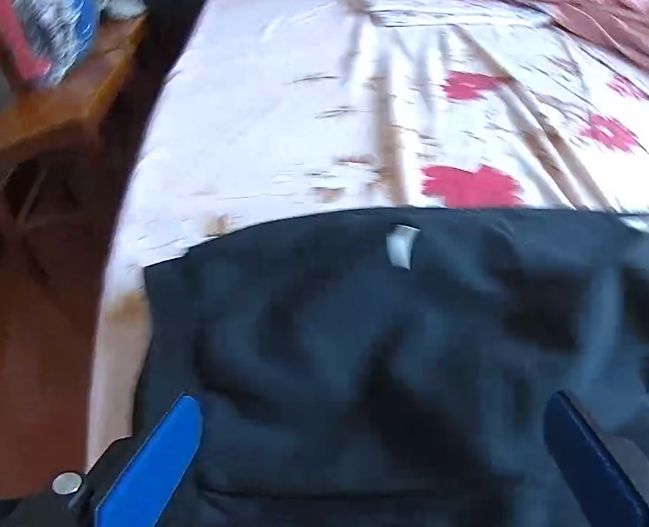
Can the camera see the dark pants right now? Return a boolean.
true
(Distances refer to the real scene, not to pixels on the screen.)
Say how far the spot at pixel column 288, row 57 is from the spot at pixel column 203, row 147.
roughly 27.3 cm
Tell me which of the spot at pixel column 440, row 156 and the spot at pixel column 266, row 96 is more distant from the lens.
the spot at pixel column 266, row 96
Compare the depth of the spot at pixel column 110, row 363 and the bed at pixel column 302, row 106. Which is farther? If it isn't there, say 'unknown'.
the bed at pixel column 302, row 106
